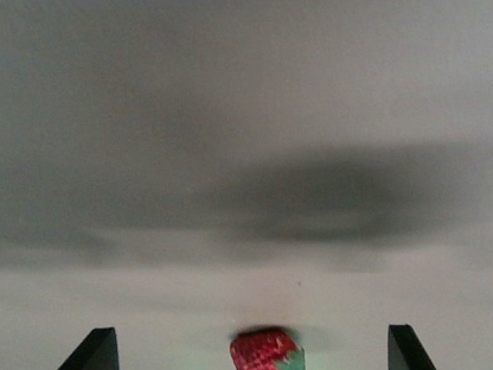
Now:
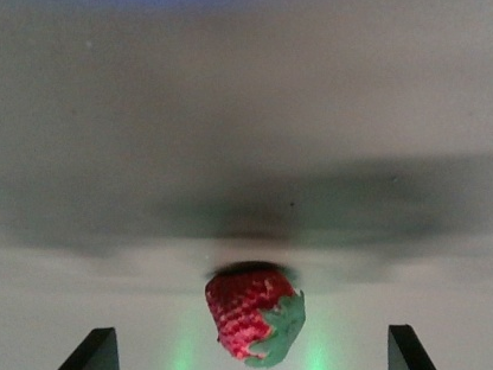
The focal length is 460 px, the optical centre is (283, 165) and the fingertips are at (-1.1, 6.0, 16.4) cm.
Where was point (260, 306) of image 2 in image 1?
[274, 358]
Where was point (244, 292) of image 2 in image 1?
[261, 347]
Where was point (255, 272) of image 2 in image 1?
[269, 332]
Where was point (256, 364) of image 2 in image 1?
out of view
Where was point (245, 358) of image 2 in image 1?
out of view
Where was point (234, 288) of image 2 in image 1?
[253, 345]
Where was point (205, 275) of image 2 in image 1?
[229, 336]
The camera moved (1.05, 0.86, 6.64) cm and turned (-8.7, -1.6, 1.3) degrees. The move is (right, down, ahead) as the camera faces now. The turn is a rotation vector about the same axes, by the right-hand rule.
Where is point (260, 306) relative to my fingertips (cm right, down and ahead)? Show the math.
Same point in image 1: (274, 358)
Lens distortion: small
With the camera's turn undone = (274, 358) rotated by (8.7, 1.6, -1.3) degrees = (290, 280)
Disparity in x = 290 - 260 = 30 px
Pixels from centre = 290 - 283 = 7 px
Depth = (focal length * move right - pixels from centre * move ahead) / disparity = (460 * 1.05 - 7 * 6.64) / 30 = (483 - 46.48) / 30 = 436.52 / 30 = 14.6 cm
Right of the camera = (x - centre x) * depth / focal length = (260 - 283) * 14.6 / 460 = -0.7 cm
Down from the camera = (y - centre y) * depth / focal length = (306 - 165) * 14.6 / 460 = 4.5 cm
Offset = (right, down, depth) - fingertips = (-0.7, 4.5, 14.6) - (-1.1, 6.0, 16.4) = (0.4, -1.5, -1.8) cm
Between the fingers? maybe
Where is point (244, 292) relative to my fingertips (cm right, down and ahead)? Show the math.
Same point in image 1: (261, 347)
Lens distortion: small
With the camera's turn undone = (261, 347) rotated by (8.7, 1.6, -1.3) degrees = (278, 270)
Disparity in x = 278 - 244 = 34 px
Pixels from centre = 278 - 283 = -5 px
Depth = (focal length * move right - pixels from centre * move ahead) / disparity = (460 * 1.05 - (-5) * 6.64) / 34 = (483 - (-33.2)) / 34 = 516.2 / 34 = 15.2 cm
Right of the camera = (x - centre x) * depth / focal length = (244 - 283) * 15.2 / 460 = -1.3 cm
Down from the camera = (y - centre y) * depth / focal length = (292 - 165) * 15.2 / 460 = 4.2 cm
Offset = (right, down, depth) - fingertips = (-1.3, 4.2, 15.2) - (-1.1, 6.0, 16.4) = (-0.2, -1.8, -1.2) cm
Between the fingers? no
